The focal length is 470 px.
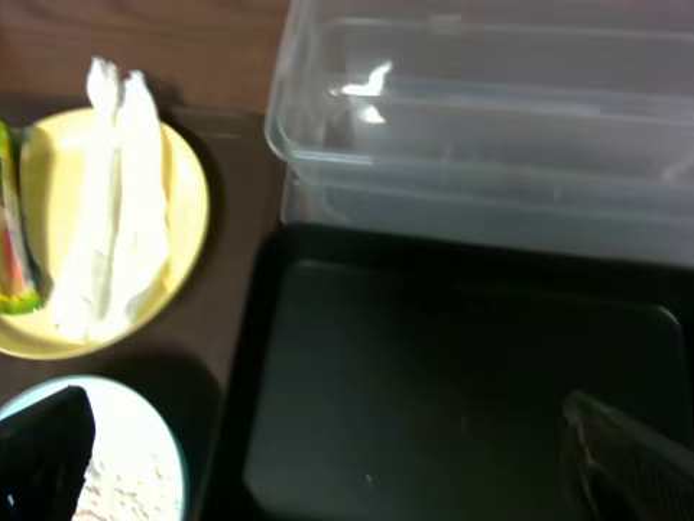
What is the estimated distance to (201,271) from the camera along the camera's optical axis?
311mm

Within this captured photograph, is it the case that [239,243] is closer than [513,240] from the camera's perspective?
No

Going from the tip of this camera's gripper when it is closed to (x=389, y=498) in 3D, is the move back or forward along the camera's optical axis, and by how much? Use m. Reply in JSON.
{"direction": "forward", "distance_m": 0.167}

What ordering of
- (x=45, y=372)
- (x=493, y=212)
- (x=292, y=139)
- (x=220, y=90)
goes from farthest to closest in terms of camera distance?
(x=220, y=90)
(x=45, y=372)
(x=493, y=212)
(x=292, y=139)

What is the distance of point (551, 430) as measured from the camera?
0.274m

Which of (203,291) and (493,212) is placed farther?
(203,291)

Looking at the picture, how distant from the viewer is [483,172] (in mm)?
224

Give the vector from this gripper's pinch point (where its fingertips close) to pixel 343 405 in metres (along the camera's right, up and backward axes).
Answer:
(0.004, -0.052, -0.185)

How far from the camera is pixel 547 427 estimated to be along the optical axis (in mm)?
274

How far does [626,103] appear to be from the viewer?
333mm

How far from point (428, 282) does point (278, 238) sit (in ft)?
0.333

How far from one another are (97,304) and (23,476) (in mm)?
242

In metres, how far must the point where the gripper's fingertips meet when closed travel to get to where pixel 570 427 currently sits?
0.047

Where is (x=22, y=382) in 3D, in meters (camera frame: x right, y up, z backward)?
(-0.207, -0.078, -0.285)

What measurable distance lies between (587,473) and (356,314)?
0.729 ft

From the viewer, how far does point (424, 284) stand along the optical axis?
1.005 feet

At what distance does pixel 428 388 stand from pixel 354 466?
0.062m

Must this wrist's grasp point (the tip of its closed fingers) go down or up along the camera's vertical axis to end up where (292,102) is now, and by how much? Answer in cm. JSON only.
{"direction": "up", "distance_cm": 11.9}

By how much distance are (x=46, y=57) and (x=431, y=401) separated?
0.416 meters

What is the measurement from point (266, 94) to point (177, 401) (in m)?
0.236

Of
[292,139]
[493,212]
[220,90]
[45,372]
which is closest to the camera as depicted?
[292,139]

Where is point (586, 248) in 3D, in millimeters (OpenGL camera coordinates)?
(141, 7, -285)

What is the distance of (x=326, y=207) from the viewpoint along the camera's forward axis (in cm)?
30.8

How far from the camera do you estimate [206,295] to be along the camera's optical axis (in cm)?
30.5

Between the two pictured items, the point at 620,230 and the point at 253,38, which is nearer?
the point at 620,230

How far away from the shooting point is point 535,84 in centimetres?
32.4

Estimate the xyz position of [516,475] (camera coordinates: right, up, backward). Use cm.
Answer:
(9.4, -11.9, -26.5)
